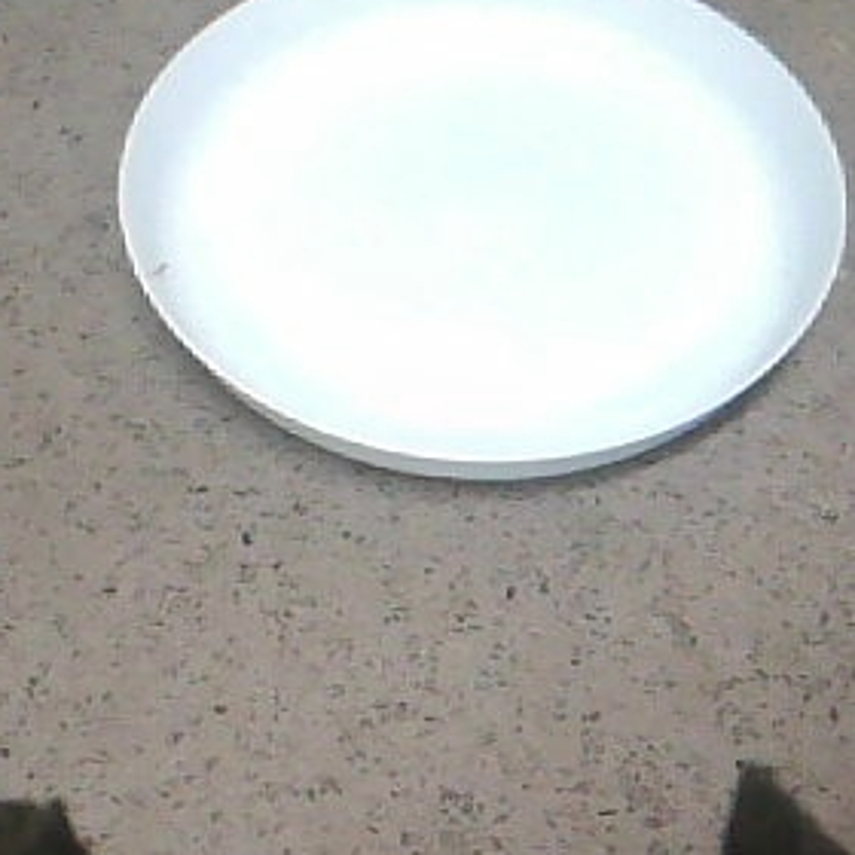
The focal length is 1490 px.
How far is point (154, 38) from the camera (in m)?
0.438
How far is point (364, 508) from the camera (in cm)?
34.8
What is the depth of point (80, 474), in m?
0.353
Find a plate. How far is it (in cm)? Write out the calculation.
Location: (493, 212)
Edge pixels: (120, 212), (844, 212)
Apparent size = 844 - 120 = 724 px
Physical size: about 18.2 cm
Depth = focal length * physical size / apparent size = 1490 * 18.2 / 724 = 37.5 cm
